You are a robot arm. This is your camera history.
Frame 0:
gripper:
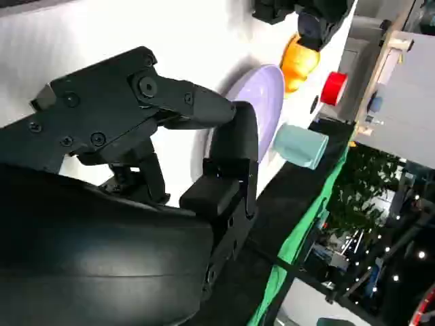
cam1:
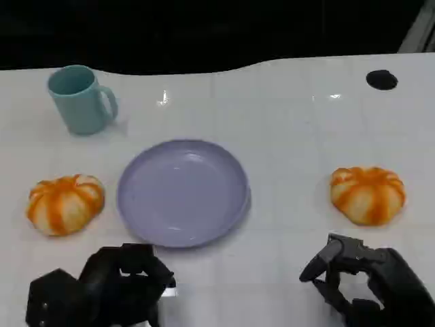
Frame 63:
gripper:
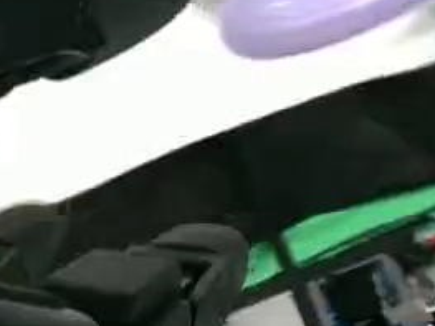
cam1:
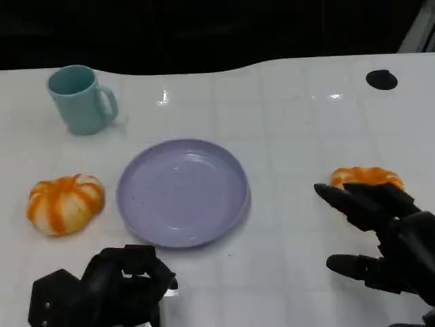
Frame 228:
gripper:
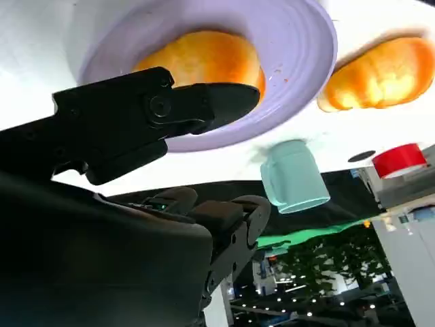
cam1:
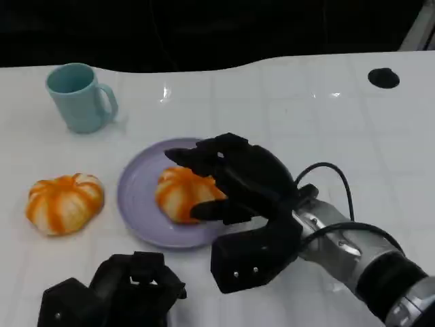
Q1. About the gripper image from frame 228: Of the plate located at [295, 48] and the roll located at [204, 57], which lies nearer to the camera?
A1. the roll

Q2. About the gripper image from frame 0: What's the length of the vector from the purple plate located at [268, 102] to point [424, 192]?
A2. 5255 millimetres

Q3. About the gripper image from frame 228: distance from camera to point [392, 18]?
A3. 210 millimetres

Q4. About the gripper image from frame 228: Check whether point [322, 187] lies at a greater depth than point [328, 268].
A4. no

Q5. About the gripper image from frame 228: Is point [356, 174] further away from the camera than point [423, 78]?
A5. yes

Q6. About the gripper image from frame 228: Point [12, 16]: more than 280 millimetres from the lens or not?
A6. no

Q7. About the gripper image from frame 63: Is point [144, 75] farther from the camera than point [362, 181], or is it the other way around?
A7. point [362, 181]

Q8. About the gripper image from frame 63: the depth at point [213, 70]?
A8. 461 millimetres

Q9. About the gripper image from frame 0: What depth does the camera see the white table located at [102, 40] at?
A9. 166 millimetres

